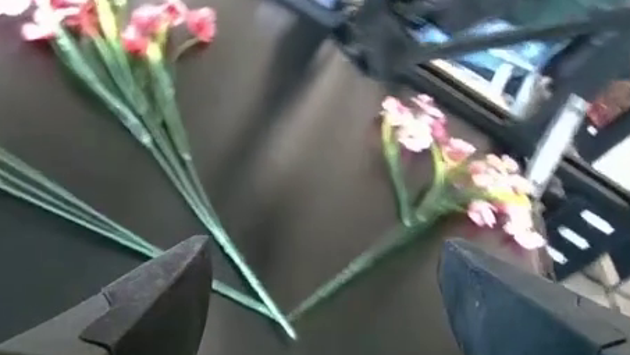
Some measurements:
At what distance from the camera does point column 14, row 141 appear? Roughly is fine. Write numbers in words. Twenty-eight centimetres.
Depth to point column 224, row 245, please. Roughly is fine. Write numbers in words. Thirty centimetres.
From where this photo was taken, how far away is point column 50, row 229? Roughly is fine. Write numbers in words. Twenty-five centimetres.
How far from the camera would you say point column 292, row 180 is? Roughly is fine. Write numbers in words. Thirty-nine centimetres.
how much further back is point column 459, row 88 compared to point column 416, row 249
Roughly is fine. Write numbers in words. Thirty-one centimetres.
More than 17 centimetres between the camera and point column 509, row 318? No.
